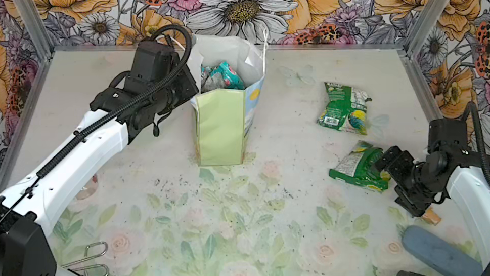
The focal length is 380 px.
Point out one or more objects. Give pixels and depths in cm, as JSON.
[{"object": "metal paper clip", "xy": [76, 264], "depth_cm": 82.8}]
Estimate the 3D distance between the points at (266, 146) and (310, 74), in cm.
30.5
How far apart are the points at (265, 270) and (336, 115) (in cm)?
43.4
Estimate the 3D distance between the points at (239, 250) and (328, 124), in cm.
40.4
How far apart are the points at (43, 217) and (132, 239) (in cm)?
46.7
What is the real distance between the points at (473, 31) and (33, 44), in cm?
126.1
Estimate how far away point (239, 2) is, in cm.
114.9
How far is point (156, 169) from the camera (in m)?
0.972
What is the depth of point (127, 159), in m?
0.985
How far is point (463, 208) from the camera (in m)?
0.549
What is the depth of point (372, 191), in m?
0.896
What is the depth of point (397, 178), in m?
0.761
